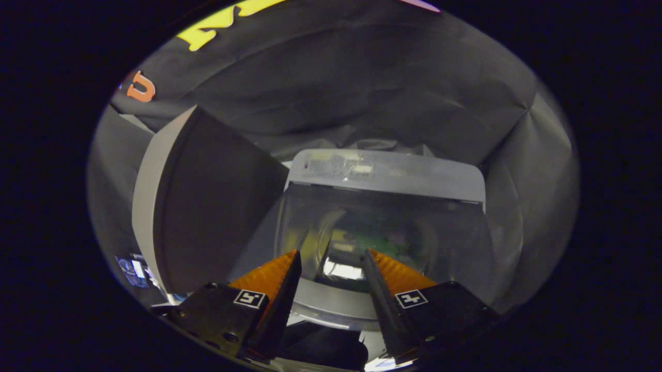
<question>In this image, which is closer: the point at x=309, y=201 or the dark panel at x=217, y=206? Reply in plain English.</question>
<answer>For the point at x=309, y=201 versus the dark panel at x=217, y=206, closer to the camera is the dark panel at x=217, y=206.</answer>
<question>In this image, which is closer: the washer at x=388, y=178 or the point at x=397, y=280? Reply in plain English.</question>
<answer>For the washer at x=388, y=178 versus the point at x=397, y=280, closer to the camera is the point at x=397, y=280.</answer>
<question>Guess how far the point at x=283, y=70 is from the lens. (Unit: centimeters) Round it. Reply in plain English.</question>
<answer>The camera is separated from the point at x=283, y=70 by 39 cm.</answer>
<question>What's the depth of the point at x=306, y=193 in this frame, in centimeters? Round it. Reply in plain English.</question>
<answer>The depth of the point at x=306, y=193 is 31 cm.</answer>
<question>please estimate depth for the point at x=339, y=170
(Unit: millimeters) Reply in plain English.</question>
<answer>From the lens, the point at x=339, y=170 is about 286 mm away.</answer>
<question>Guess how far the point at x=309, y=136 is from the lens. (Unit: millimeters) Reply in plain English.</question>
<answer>From the lens, the point at x=309, y=136 is about 958 mm away.</answer>
